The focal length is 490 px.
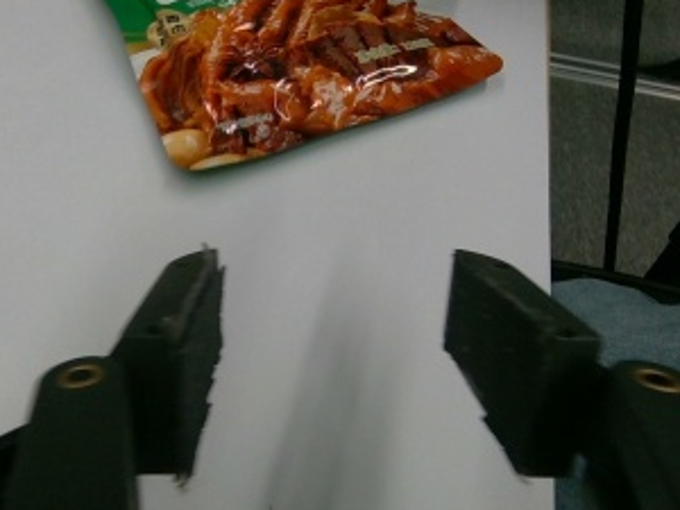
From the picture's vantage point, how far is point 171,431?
0.073 meters

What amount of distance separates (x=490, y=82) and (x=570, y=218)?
89.3 cm

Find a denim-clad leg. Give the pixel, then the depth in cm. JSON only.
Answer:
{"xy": [674, 325], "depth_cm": 31.5}

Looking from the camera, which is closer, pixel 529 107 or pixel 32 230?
pixel 32 230

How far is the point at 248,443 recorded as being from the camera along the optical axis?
6.00 inches

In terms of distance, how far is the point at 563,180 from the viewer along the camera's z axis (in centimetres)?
109.7

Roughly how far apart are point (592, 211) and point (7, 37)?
107.5 cm

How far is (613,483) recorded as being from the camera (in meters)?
0.064

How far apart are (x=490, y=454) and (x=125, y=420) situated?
132mm

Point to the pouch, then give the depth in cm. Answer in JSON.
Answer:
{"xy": [311, 62], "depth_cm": 23.0}

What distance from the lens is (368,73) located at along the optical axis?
0.230m

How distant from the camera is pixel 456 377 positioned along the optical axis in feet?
0.561

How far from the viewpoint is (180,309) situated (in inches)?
3.03

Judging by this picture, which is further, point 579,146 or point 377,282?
point 579,146

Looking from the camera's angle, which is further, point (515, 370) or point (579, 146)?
point (579, 146)

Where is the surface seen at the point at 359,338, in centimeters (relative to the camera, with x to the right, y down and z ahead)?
(0.6, 2.9, 17.4)

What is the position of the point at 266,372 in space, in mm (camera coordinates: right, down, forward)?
(-25, 40, 164)

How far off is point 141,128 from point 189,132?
0.089 feet

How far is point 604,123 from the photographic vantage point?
3.920ft
